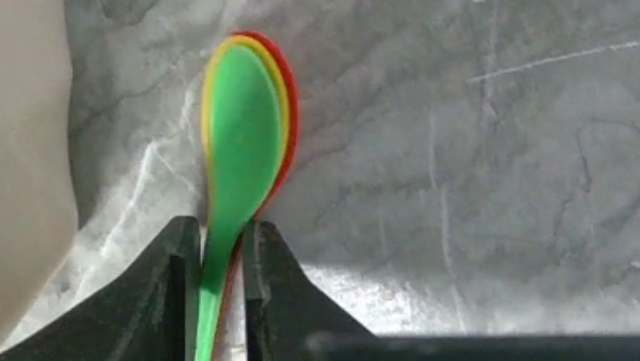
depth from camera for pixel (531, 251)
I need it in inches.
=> roughly 5.5 inches
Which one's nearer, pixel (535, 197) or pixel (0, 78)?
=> pixel (0, 78)
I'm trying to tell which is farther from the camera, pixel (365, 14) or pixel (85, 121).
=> pixel (85, 121)
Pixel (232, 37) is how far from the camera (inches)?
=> roughly 5.4 inches
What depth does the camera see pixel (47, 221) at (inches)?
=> roughly 5.6 inches
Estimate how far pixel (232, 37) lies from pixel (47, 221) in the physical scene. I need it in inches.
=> roughly 2.0 inches
